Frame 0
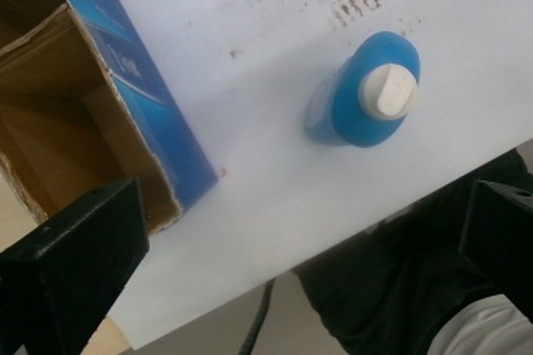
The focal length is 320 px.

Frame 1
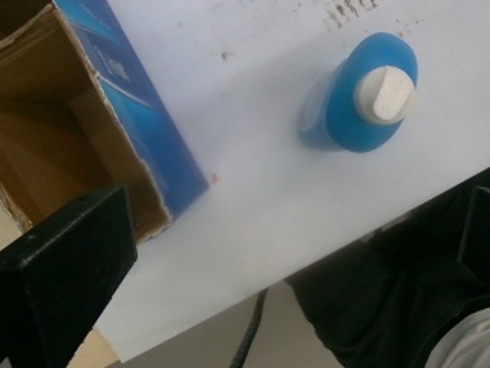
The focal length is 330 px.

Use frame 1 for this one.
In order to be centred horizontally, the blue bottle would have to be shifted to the left.
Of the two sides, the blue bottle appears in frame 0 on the right.
